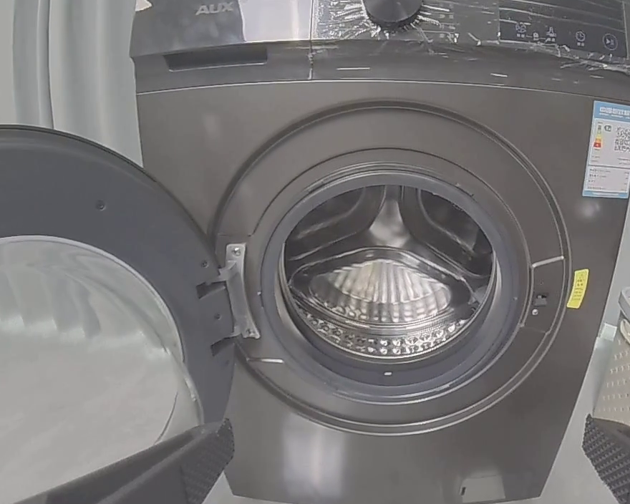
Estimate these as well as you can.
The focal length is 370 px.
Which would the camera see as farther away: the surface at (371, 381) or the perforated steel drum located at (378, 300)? I'd go with the perforated steel drum located at (378, 300).
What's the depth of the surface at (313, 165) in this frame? Roughly 41.5 cm.
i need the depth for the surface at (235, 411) It's 56.3 cm away.
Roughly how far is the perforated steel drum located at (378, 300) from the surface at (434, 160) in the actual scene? The distance is about 42.3 cm.
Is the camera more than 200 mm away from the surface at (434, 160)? yes
